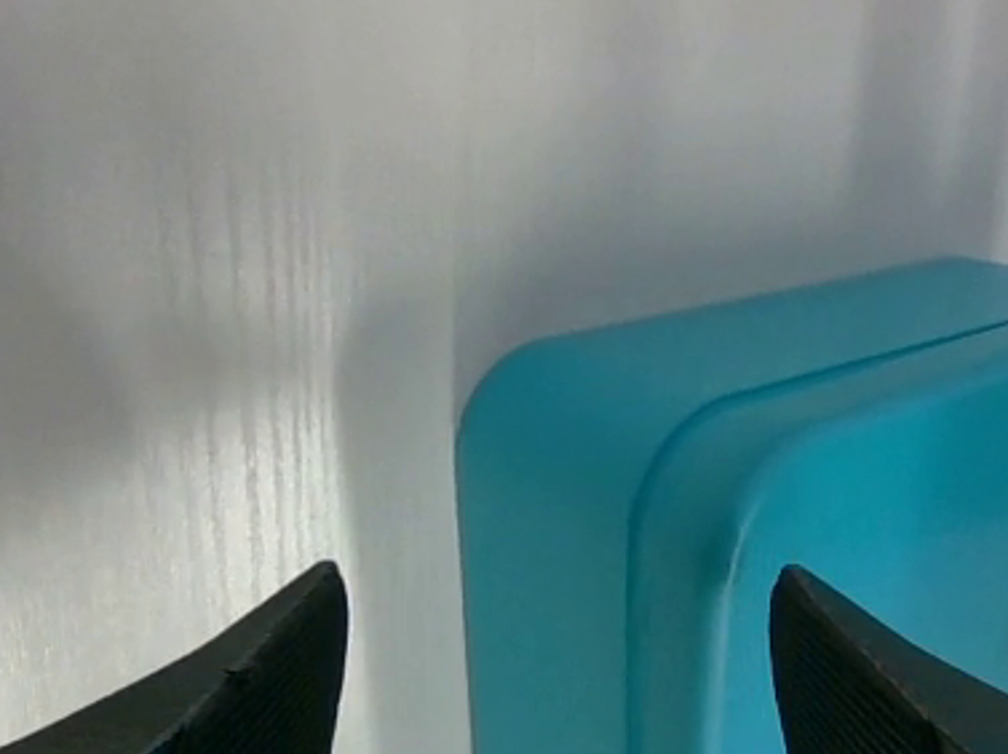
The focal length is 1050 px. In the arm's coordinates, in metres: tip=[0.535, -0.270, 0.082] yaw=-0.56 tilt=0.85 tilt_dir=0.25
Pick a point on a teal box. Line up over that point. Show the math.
Teal box: at (883, 434)
Where the gripper would land: (357, 492)
Offset right in the picture ~ 0.062 m
Offset up in the picture ~ 0.015 m
Picture right, in the arm's axes = (cos(yaw), sin(yaw)) = (cos(-0.56), sin(-0.56)) = (0.847, -0.531)
Picture up, in the arm's axes = (-sin(yaw), cos(yaw)) = (0.531, 0.847)
Move = offset right * picture right + offset up * picture up = 0.062 * (0.847, -0.531) + 0.015 * (0.531, 0.847) = (0.060, -0.020) m
New position = tip + move = (0.535, -0.270) + (0.060, -0.020) = (0.595, -0.290) m
Length of the move = sqrt(0.060**2 + (-0.020)**2) = 0.063 m
Lined up before moving (within 0.02 m)? 0.063 >= 0.02, so no
